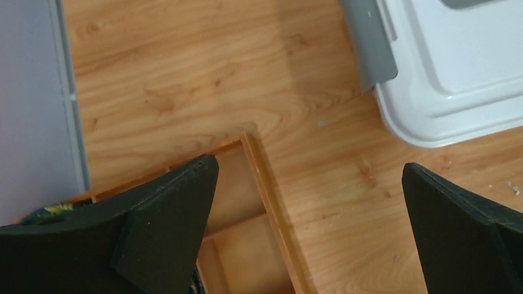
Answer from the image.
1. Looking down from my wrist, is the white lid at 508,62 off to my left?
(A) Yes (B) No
B
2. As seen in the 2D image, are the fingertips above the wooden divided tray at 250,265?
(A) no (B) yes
B
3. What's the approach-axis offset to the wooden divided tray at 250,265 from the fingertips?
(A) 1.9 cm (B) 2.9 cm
B
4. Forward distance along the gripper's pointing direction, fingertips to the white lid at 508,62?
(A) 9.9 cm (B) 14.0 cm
A
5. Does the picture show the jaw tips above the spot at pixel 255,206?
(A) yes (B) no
A
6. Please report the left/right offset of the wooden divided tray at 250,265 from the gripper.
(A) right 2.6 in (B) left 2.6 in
B
